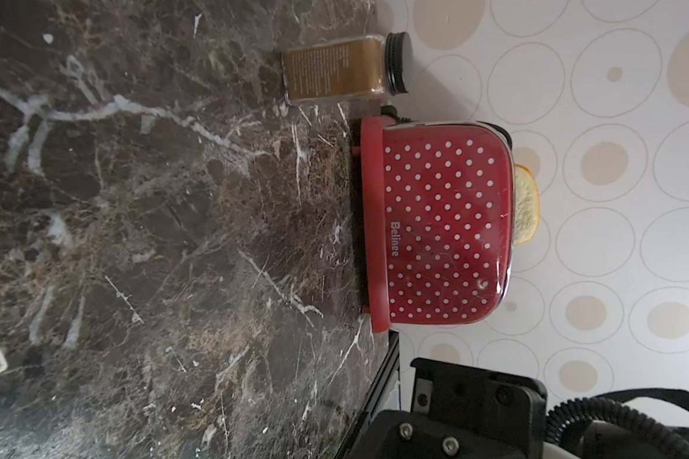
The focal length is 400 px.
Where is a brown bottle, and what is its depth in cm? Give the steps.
Pixel: (355, 68)
Opposite edges: (284, 72), (409, 63)
Span in pixels = sqrt((409 - 284)^2 + (72 - 63)^2) = 125 px
True span ≈ 10.6 cm
Depth = focal length * true span / span in pixels = 400 * 10.6 / 125 = 33.9 cm
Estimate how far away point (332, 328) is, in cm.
47.6
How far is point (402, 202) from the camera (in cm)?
49.6
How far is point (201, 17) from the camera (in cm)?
25.2
